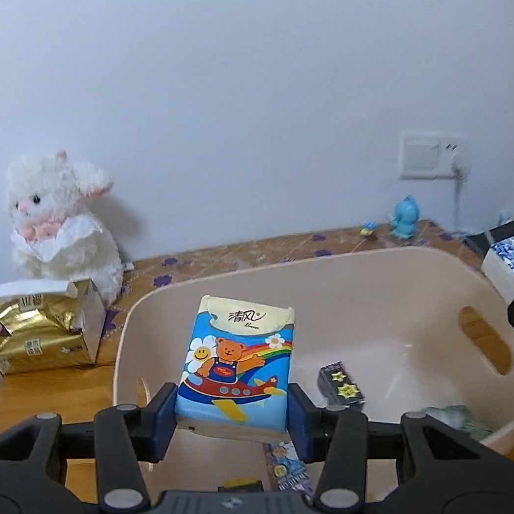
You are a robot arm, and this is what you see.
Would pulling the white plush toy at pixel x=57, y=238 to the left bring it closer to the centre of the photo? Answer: No
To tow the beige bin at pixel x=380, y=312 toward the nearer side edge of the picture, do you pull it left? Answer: No
